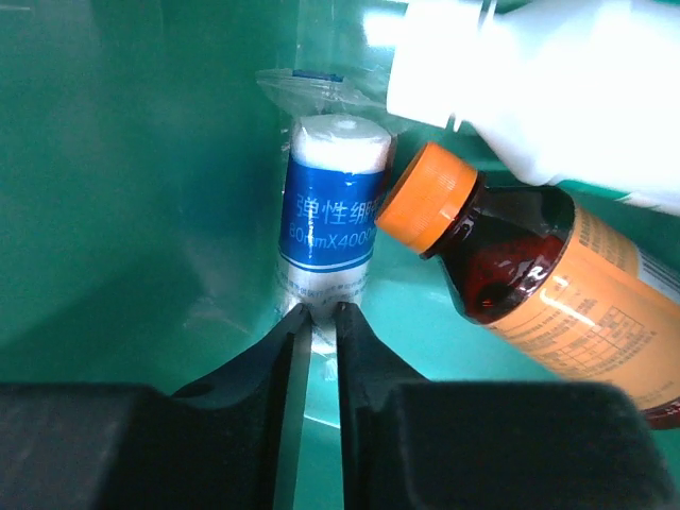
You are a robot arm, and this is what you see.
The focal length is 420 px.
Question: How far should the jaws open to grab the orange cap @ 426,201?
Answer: 0.7 inches

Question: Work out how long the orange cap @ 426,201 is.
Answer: 1.1 inches

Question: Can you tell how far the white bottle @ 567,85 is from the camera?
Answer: 3.2 inches

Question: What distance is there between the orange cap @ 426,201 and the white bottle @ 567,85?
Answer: 1.6 inches

